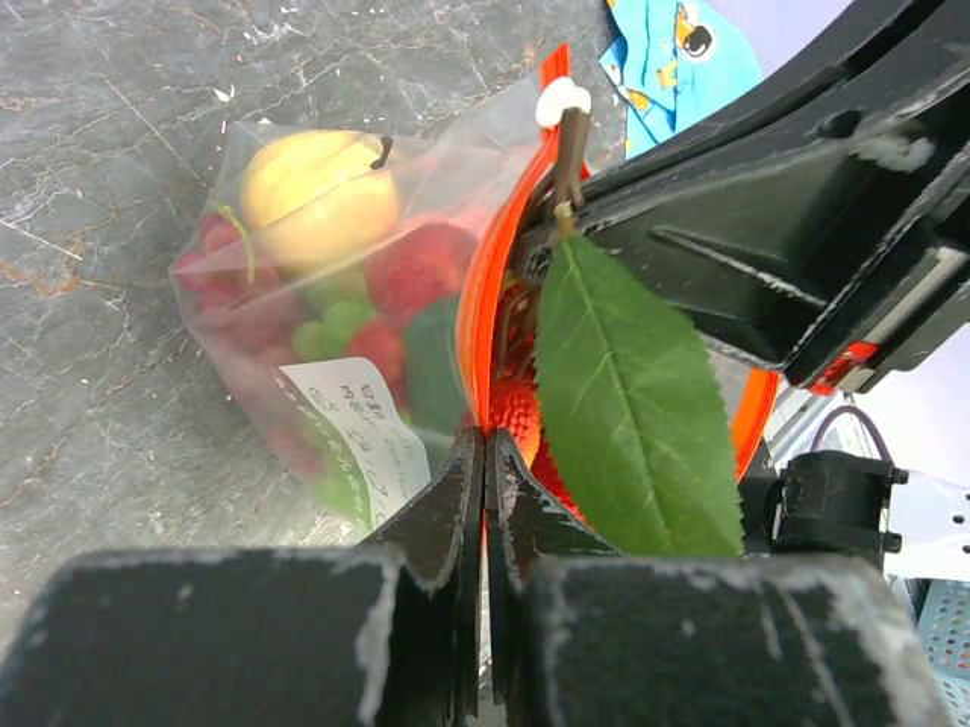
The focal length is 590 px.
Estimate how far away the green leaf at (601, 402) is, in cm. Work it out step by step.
Real span ≈ 3.7 cm
Edges: (539, 411), (718, 387)
Span in pixels = √((718 - 539)² + (411 - 387)²) = 181 px
Depth = focal length · real span / span in pixels = 590 · 3.7 / 181 = 12.1 cm
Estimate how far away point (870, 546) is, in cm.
38.1
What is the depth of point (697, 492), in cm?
11.0
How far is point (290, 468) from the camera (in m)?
0.312
